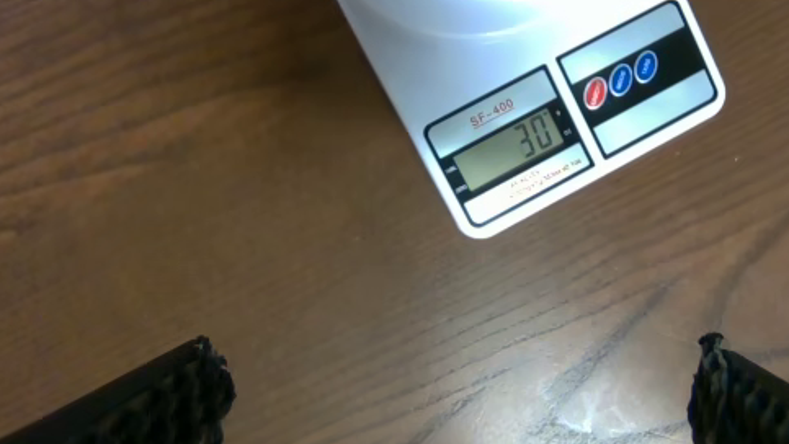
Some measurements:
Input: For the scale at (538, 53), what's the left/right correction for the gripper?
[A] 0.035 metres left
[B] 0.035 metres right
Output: B
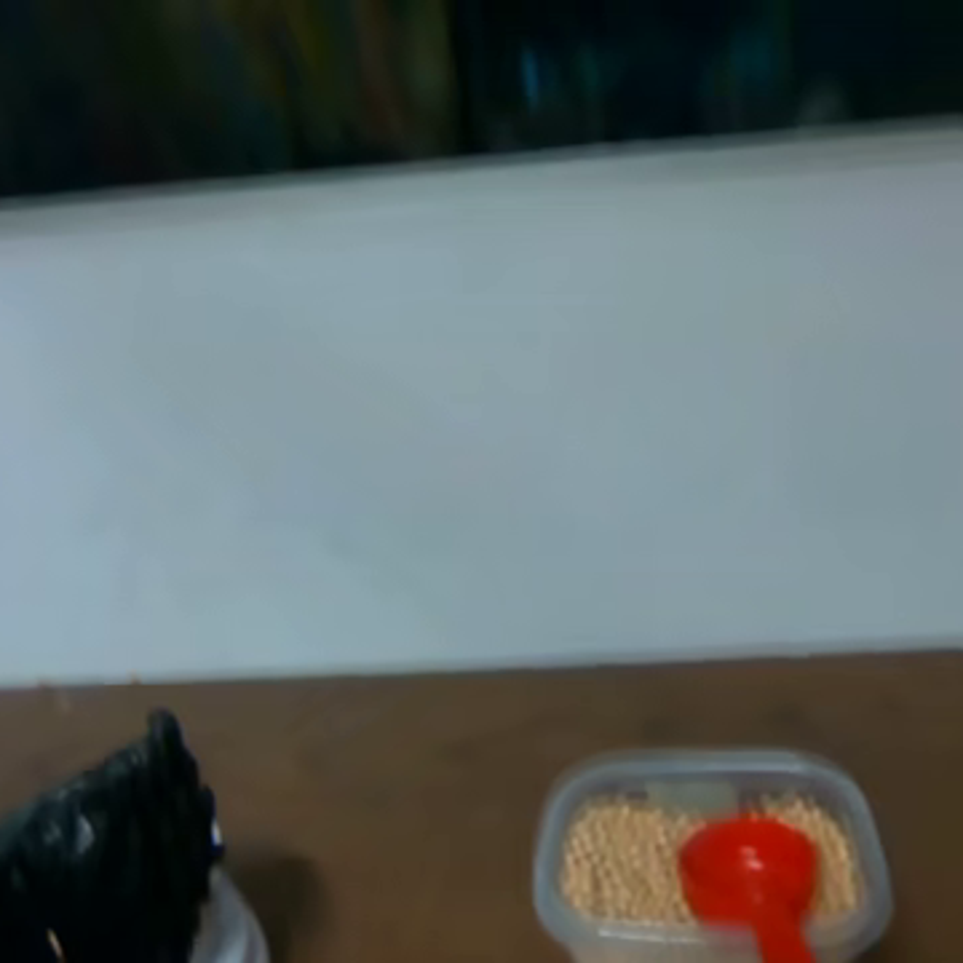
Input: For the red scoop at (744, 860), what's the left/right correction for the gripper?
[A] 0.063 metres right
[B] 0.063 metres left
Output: A
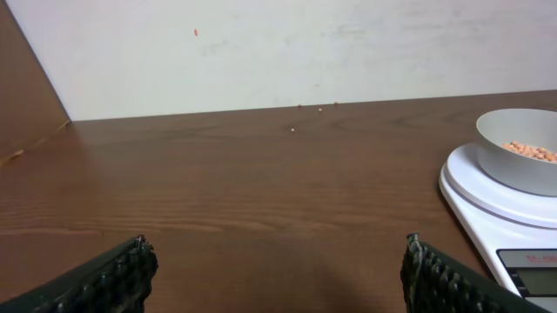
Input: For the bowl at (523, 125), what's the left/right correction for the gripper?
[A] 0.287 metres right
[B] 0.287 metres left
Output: A
